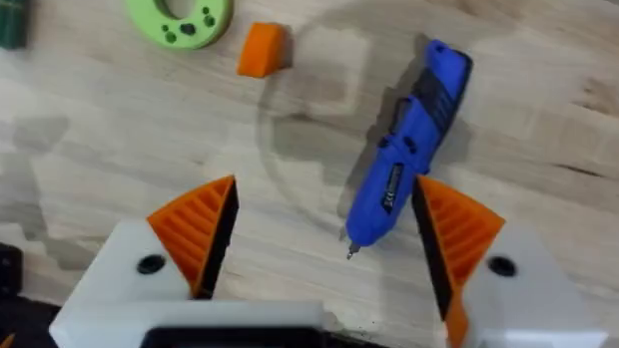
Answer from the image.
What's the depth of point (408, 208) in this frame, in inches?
About 15.3 in.
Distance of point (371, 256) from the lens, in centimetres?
About 41.1 cm.
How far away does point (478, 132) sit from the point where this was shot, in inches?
About 14.0 in.
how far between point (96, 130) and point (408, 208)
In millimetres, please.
About 333 mm.
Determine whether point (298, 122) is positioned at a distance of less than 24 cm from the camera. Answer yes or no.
No.
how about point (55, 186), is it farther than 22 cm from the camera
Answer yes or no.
Yes.
